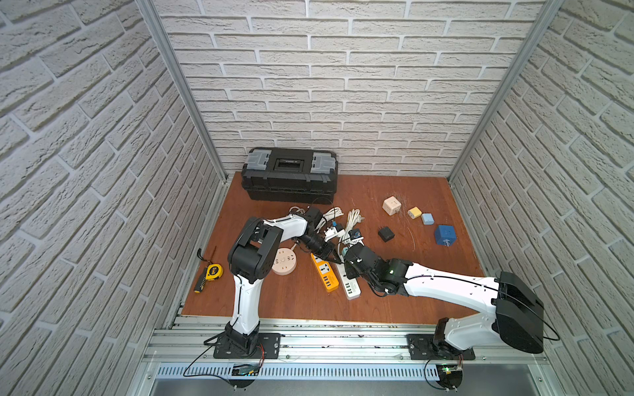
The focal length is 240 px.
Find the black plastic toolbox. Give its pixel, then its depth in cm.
(287, 176), 100.0 cm
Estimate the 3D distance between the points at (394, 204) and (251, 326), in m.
0.725
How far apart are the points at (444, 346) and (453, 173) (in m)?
0.846
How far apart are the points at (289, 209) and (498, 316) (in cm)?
82.3
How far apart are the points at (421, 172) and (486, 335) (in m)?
0.877
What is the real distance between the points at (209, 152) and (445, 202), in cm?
114.1
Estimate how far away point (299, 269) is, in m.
0.924
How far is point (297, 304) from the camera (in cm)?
84.1
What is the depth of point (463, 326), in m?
0.588
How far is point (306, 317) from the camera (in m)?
0.817
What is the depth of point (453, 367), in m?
0.718
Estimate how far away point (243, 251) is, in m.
0.557
